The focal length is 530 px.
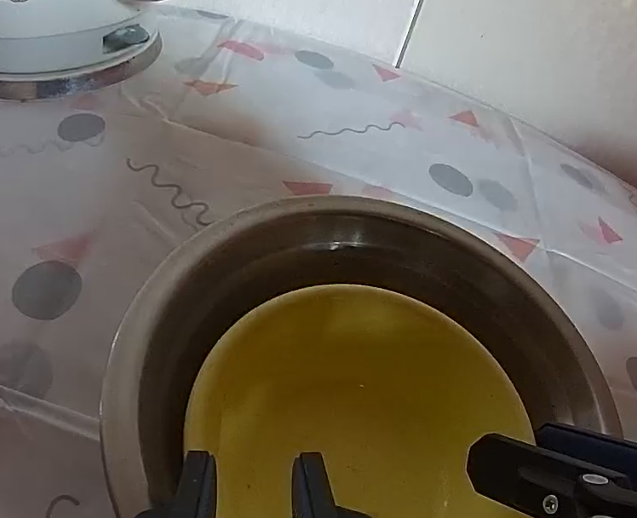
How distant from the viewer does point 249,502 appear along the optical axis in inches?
5.70

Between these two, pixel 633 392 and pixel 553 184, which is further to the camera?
pixel 553 184

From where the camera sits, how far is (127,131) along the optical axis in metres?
0.279

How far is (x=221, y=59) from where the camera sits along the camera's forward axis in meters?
0.359

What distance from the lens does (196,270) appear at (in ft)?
0.528

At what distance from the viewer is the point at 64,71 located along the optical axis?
0.285 meters

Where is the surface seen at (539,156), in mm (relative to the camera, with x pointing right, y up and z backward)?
(181, 87, -397)

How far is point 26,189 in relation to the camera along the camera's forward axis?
0.759 feet

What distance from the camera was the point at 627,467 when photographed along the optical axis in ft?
0.437

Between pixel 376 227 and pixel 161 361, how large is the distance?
98 millimetres

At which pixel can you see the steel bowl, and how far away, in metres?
(162, 332), 0.144 metres

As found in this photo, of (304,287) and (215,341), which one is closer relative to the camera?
(215,341)

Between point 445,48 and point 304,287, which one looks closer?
point 304,287

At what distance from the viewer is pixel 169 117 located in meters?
0.296

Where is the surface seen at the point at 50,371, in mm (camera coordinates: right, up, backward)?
(-100, -40, -174)

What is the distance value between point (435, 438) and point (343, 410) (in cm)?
3.5

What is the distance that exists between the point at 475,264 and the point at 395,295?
4.2 centimetres

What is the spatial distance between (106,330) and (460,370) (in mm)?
136
